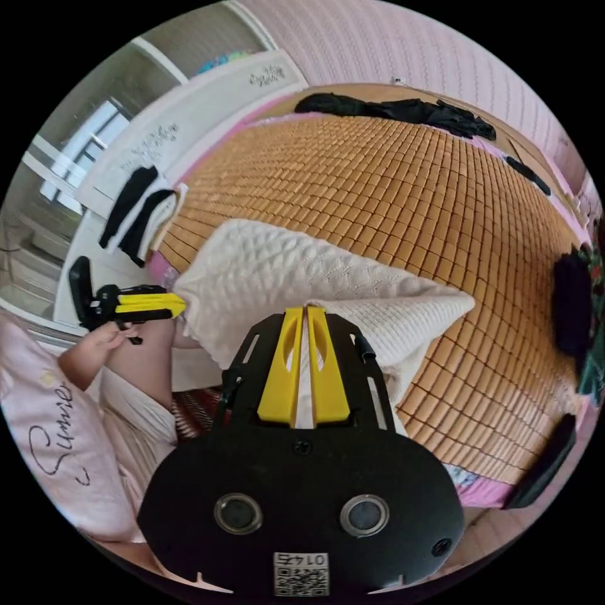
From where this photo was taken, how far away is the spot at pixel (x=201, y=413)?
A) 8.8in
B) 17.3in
B) 17.3in
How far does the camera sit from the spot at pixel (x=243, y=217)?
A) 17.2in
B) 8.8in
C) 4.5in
A) 17.2in
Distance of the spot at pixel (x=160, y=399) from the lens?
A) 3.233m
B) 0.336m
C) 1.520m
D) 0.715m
B) 0.336m
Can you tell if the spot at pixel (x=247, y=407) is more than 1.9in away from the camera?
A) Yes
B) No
A) Yes
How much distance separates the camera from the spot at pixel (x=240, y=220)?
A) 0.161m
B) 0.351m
B) 0.351m
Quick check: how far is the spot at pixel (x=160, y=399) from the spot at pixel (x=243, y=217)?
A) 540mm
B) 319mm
A) 540mm
